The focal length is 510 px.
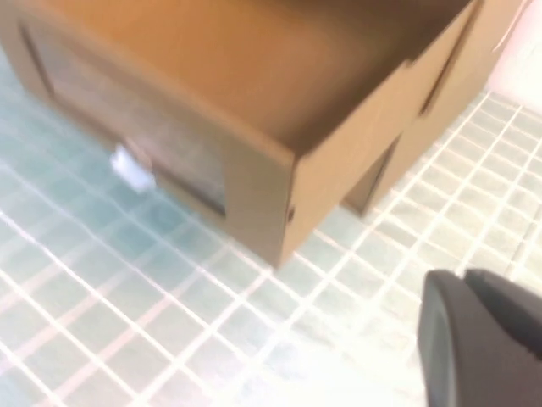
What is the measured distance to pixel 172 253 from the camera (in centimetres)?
48.8

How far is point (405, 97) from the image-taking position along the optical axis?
0.351 metres

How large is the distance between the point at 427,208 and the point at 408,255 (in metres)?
0.079

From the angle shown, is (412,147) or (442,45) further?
(412,147)

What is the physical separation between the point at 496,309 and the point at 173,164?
11.26 inches

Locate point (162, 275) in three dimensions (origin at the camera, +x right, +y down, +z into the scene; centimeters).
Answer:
(-9.3, 6.1, 47.0)

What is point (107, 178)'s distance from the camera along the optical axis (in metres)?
0.543

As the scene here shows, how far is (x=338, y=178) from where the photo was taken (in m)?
0.329

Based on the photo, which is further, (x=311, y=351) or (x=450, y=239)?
(x=450, y=239)

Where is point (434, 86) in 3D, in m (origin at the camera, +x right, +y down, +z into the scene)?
(0.137, -0.099, 0.414)

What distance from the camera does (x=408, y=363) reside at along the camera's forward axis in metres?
0.442

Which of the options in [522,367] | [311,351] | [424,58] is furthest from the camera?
[311,351]

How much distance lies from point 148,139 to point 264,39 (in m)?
0.205

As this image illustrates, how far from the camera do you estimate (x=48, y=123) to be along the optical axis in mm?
588

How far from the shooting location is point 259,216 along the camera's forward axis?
30.8 cm

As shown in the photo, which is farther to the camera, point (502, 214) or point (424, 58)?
point (502, 214)

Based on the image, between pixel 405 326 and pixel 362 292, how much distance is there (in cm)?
4.8

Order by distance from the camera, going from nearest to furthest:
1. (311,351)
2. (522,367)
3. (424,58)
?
(522,367)
(424,58)
(311,351)

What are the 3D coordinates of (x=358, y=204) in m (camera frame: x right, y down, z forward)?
(0.100, -0.005, 0.542)

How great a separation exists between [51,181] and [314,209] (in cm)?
32.5

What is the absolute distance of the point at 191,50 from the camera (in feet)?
1.611

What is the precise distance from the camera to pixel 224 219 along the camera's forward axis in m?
0.350

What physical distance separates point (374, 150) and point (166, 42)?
0.240m
